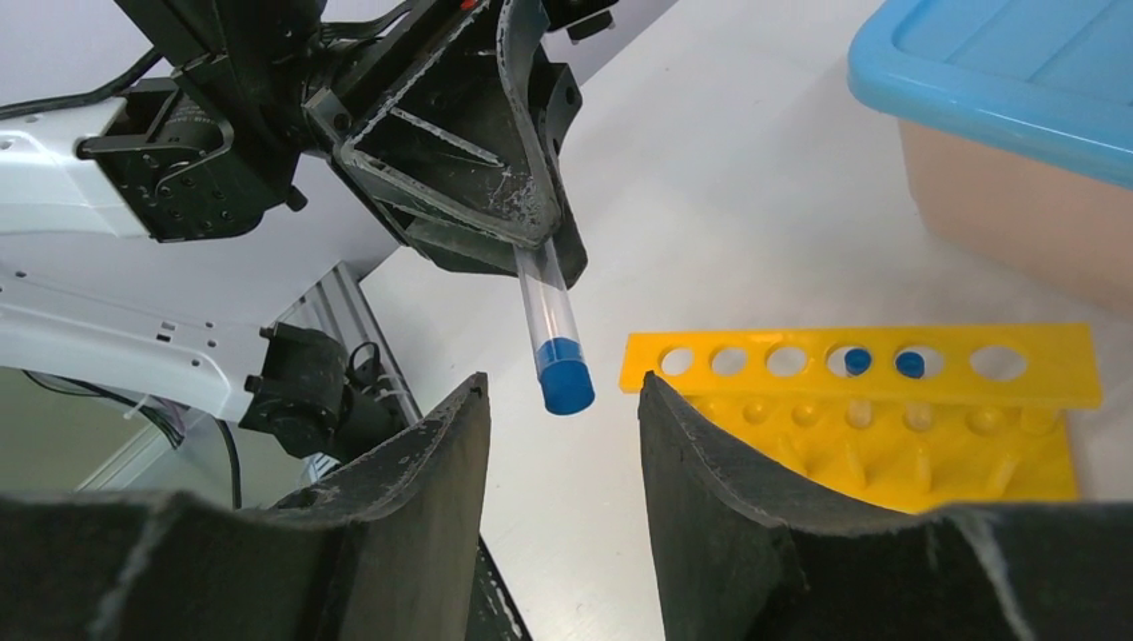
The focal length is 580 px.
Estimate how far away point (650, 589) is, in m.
0.37
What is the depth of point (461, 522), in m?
0.10
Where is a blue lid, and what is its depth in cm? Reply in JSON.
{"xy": [1005, 72], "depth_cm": 27.6}
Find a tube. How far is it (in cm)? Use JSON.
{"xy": [556, 346], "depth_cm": 14.4}
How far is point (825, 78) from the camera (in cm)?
53.6
